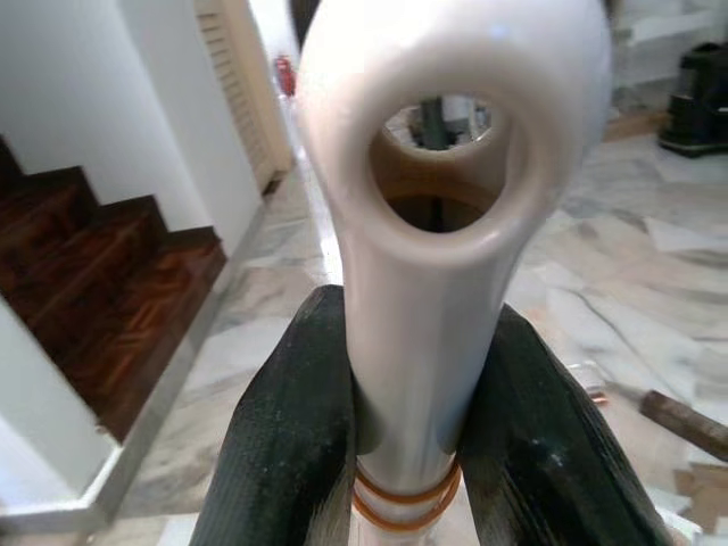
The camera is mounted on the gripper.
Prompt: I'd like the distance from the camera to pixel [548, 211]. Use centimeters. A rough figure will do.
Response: 6 cm

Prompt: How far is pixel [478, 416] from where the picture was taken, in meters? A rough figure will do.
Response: 0.07 m

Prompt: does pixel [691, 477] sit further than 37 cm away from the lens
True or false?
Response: True

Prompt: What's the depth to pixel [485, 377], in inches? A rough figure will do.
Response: 3 in

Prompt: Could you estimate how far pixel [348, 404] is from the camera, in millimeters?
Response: 61 mm

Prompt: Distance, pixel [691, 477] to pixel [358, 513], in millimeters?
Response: 1032 mm

